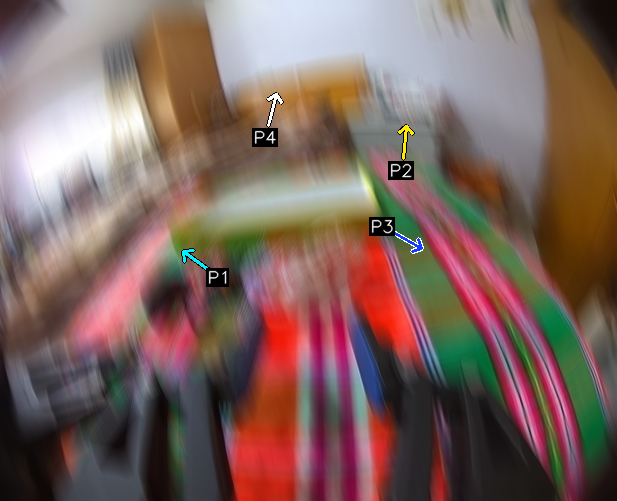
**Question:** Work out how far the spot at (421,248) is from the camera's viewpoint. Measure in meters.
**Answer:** Somewhere near 0.228 m.

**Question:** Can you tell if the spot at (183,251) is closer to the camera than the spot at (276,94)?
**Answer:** Yep

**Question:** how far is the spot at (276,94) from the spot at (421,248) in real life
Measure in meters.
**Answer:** About 1.698 m apart.

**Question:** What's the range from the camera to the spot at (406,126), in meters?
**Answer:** 0.759 m, roughly.

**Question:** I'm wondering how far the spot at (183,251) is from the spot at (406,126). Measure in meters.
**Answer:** Approximately 0.881 m.

